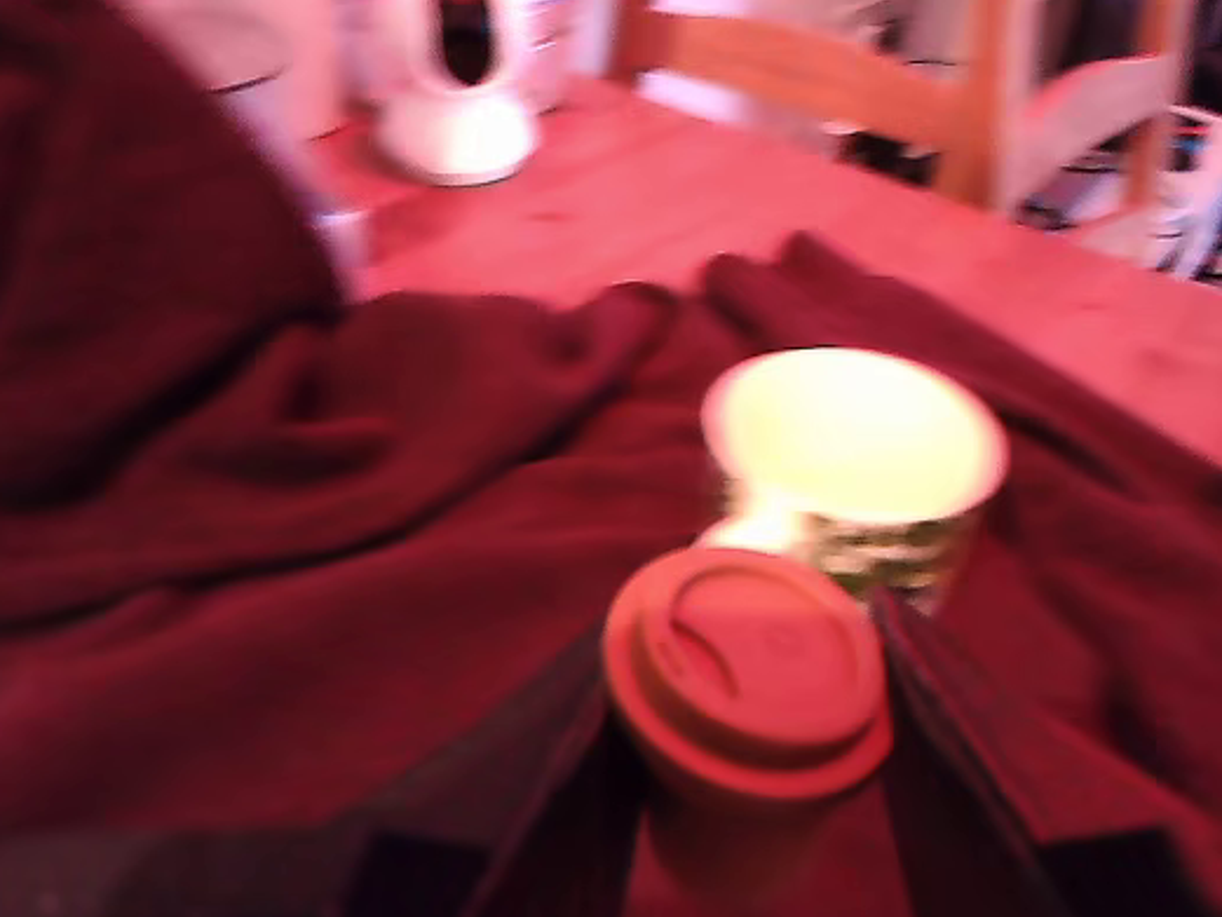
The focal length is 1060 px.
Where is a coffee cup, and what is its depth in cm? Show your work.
Pixel: (740, 660)
Opposite edges: (639, 748), (883, 680)
Apparent span = √((883 - 639)² + (748 - 680)²) = 253 px
Actual span ≈ 2.4 cm
Distance from the camera = focal length × actual span / apparent span = 1060 × 2.4 / 253 = 10.1 cm
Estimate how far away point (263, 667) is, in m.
0.297
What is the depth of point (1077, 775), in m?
0.083
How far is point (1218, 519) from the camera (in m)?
0.409
